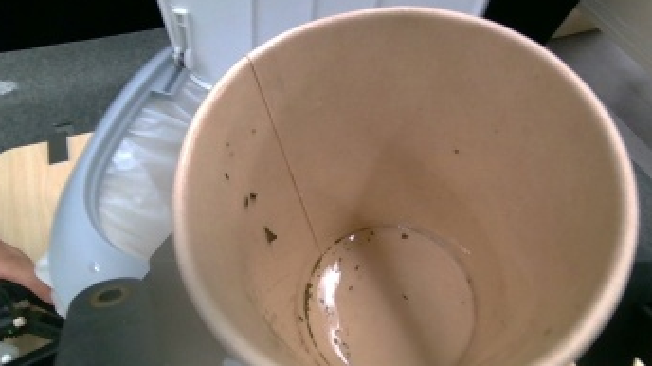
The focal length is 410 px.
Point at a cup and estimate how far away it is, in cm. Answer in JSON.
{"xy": [436, 146], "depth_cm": 11.9}
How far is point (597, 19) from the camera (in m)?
1.513
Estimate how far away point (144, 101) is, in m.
0.230
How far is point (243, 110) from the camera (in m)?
0.086
